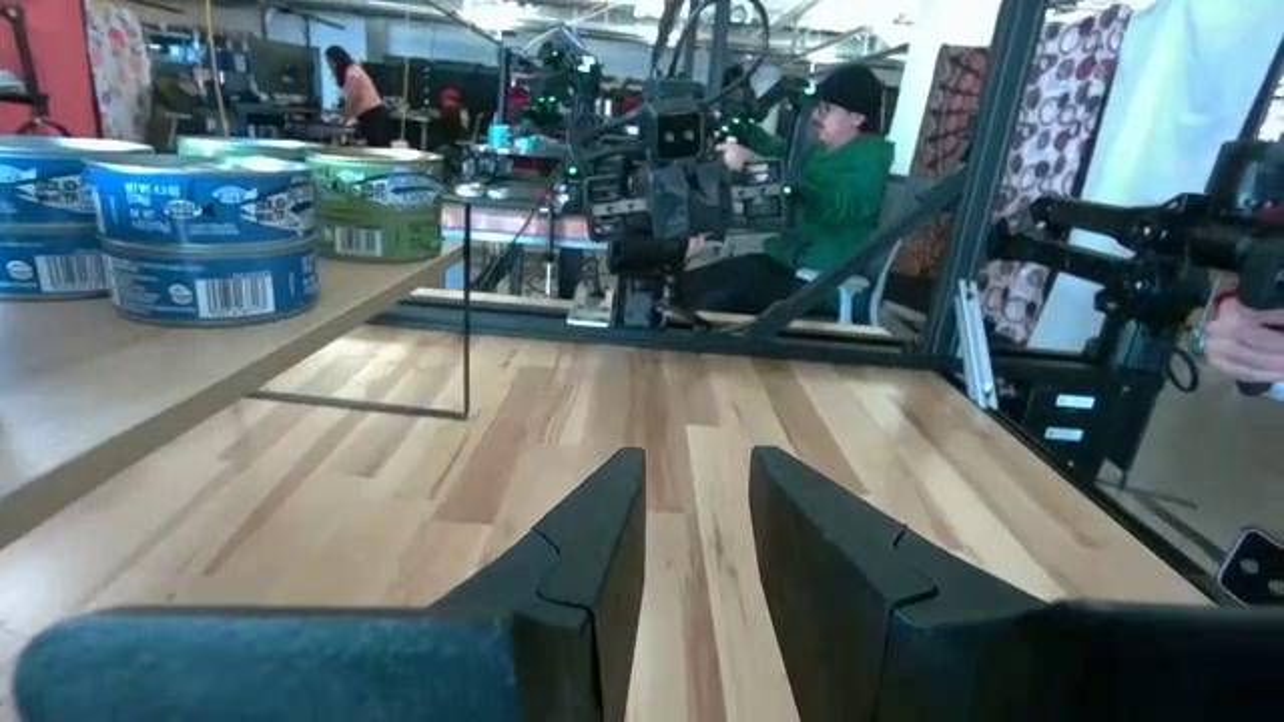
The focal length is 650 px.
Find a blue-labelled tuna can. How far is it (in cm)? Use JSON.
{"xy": [51, 263], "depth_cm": 28.7}
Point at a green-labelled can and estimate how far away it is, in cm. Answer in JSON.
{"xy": [376, 181], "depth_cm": 40.3}
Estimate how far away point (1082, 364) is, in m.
0.795
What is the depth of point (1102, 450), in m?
0.811
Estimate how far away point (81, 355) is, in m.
0.238
